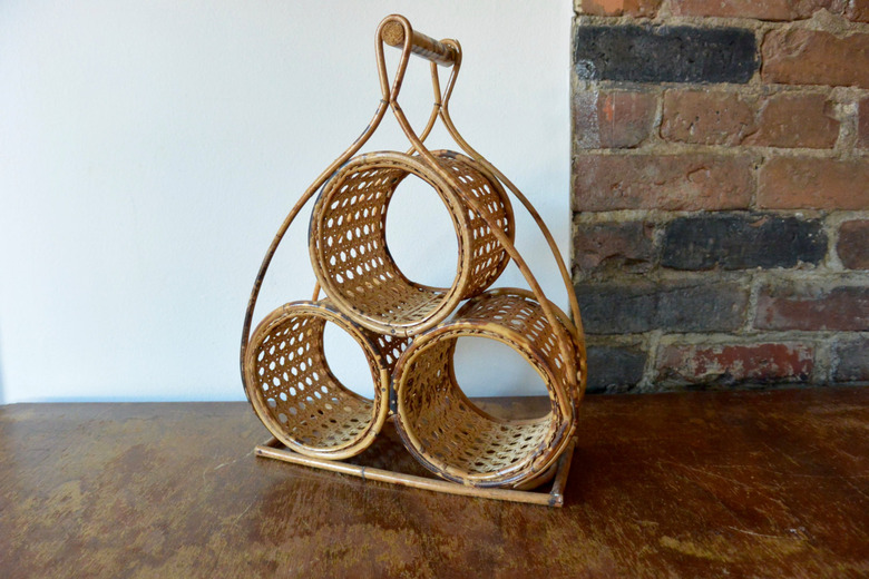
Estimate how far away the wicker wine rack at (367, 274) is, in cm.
58.4
